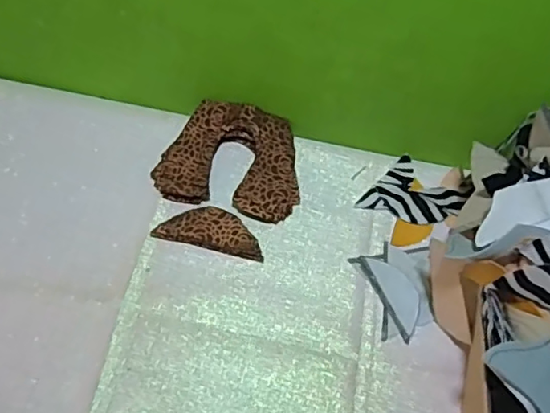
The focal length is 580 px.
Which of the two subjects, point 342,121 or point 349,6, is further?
point 342,121

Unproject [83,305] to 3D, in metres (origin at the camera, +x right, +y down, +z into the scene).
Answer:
(-0.207, 0.107, 0.630)

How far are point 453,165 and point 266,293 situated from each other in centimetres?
29.7

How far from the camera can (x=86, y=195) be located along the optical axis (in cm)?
70.4

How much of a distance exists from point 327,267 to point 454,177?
209mm

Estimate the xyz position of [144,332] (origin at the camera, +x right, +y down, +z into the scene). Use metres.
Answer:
(-0.138, 0.134, 0.618)

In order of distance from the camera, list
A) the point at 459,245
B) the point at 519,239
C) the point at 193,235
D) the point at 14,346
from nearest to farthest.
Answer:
the point at 519,239
the point at 459,245
the point at 14,346
the point at 193,235

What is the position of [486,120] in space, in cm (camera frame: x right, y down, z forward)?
(24.3, -9.8, 66.5)

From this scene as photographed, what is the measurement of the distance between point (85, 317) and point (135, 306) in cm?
5.3

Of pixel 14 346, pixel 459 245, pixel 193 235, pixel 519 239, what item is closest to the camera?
pixel 519 239

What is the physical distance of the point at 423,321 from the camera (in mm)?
644

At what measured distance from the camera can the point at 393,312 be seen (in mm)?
648

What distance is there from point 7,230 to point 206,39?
321mm

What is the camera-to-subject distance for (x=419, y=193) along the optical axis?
28.58 inches

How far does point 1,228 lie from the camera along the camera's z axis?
678 mm

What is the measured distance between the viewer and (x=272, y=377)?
1.995ft

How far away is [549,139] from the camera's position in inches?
21.81

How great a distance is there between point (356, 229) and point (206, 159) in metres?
0.202

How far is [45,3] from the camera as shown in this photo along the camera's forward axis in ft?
2.198

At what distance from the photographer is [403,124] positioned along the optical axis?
71.7cm

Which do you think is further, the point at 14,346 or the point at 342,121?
the point at 342,121

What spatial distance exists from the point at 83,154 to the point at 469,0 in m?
0.481

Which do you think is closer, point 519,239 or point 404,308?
point 519,239
